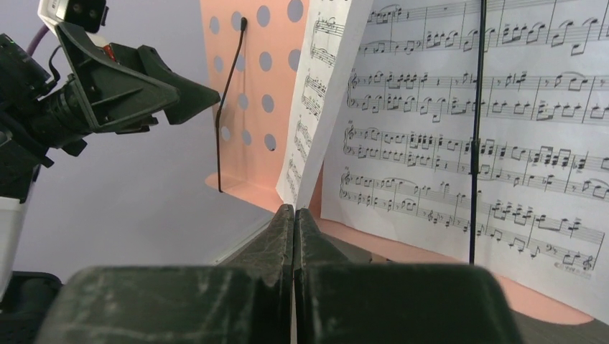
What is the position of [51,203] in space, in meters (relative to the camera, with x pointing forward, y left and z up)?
(0.669, 0.543, -0.061)

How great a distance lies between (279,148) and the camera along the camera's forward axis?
33.4 cm

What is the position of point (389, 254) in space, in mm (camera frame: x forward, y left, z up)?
(242, -69, -62)

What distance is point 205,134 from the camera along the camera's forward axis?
0.823m

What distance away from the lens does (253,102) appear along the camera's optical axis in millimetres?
346

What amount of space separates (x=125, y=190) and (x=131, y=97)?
0.552 metres

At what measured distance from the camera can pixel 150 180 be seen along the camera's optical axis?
30.70 inches

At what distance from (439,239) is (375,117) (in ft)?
0.348

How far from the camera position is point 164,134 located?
2.491 feet

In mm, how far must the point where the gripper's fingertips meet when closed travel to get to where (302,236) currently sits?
46

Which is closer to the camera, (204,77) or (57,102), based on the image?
(57,102)

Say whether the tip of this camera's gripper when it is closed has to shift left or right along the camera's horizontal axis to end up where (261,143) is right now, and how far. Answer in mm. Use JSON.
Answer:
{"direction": "left", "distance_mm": 42}

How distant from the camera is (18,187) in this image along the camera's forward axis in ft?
1.138

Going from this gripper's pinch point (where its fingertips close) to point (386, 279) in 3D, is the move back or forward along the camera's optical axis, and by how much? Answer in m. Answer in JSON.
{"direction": "back", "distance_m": 0.116}

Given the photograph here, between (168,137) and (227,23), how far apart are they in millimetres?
496

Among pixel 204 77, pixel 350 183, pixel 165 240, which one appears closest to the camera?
pixel 350 183

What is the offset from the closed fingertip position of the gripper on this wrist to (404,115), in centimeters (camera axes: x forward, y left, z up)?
(8.4, -8.1, 6.3)

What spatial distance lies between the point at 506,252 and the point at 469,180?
0.053m

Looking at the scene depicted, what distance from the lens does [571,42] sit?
0.163 meters

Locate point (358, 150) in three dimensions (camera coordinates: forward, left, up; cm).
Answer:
(26.3, -4.8, 2.2)

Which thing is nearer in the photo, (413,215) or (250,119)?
(413,215)

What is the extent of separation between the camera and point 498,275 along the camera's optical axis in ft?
0.688

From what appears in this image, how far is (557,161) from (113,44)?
0.410 meters

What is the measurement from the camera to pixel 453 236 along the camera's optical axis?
0.746 feet

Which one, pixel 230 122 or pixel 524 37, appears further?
pixel 230 122

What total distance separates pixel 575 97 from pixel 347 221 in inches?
6.94

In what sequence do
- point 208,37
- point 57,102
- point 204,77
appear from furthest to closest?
point 204,77 > point 208,37 > point 57,102
